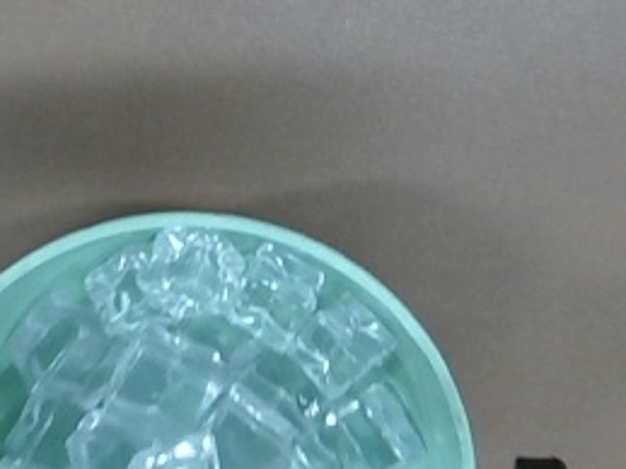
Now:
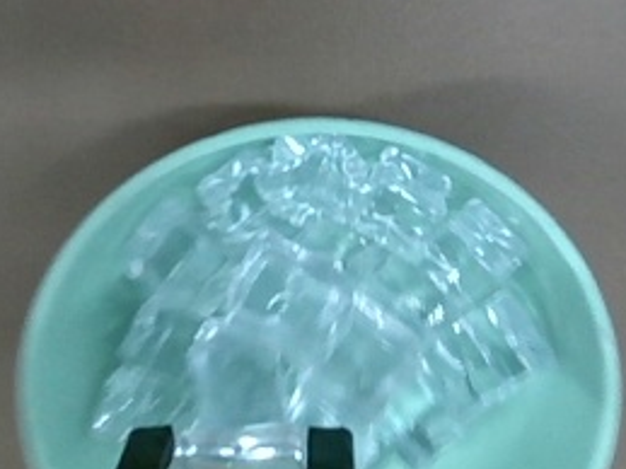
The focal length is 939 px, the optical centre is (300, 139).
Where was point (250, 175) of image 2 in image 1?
[132, 269]
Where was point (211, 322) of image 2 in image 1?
[94, 413]
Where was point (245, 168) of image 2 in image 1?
[129, 262]
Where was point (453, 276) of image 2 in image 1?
[324, 368]
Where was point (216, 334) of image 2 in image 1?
[98, 425]
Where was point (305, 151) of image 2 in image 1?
[184, 245]
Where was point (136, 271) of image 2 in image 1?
[21, 362]
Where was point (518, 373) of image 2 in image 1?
[390, 464]
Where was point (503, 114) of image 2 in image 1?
[379, 215]
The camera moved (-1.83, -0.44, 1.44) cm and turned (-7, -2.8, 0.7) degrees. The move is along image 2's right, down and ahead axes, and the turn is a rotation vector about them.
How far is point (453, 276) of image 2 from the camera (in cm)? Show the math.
In image 1: (324, 368)
Lens distortion: small
Without the rotation = (324, 368) rotated by (7, 2.8, -0.7) degrees = (371, 249)
Disparity in x = 371 − 453 = -82 px
Pixels from centre = 371 − 300 = 71 px
Depth = (focal length × move right − pixels from centre × move ahead) ÷ disparity = (939 × (-1.83) − 71 × 1.44) ÷ (-82) = (-1718.37 − 102.24) ÷ (-82) = -1820.61 ÷ (-82) = 22.2 cm
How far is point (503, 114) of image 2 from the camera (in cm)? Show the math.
In image 1: (379, 215)
Lens distortion: small
Without the rotation = (379, 215) rotated by (7, 2.8, -0.7) degrees = (425, 99)
Disparity in x = 425 − 503 = -78 px
Pixels from centre = 425 − 300 = 125 px
Depth = (focal length × move right − pixels from centre × move ahead) ÷ disparity = (939 × (-1.83) − 125 × 1.44) ÷ (-78) = (-1718.37 − 180) ÷ (-78) = -1898.37 ÷ (-78) = 24.3 cm
